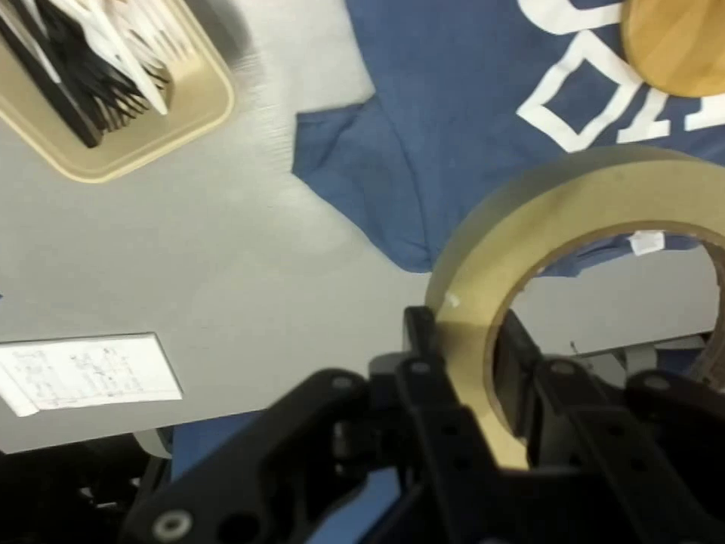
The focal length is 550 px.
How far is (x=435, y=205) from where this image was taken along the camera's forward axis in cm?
50.6

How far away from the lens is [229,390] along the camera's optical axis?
0.71 m

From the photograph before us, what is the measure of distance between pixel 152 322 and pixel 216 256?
0.13 m

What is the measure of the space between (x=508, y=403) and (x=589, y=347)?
0.60 meters

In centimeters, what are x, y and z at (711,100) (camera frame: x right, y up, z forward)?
(27.6, 13.5, 44.3)

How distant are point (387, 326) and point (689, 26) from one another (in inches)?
15.48

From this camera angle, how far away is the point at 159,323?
23.69 inches

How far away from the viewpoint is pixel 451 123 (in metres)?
0.45

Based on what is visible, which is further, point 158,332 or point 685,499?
point 158,332

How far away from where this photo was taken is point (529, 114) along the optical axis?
1.457 ft

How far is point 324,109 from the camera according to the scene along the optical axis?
0.43 metres

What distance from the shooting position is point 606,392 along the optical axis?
12.6 cm

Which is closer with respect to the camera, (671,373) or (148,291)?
(671,373)

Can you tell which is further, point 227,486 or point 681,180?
point 681,180

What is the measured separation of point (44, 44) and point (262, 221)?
8.47 inches

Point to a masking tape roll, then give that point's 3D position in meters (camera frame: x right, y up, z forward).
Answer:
[624, 196], at (0.064, 0.019, 0.137)

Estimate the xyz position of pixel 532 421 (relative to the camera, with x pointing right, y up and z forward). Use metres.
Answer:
(0.040, -0.036, 0.133)

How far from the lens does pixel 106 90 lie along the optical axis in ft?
1.25
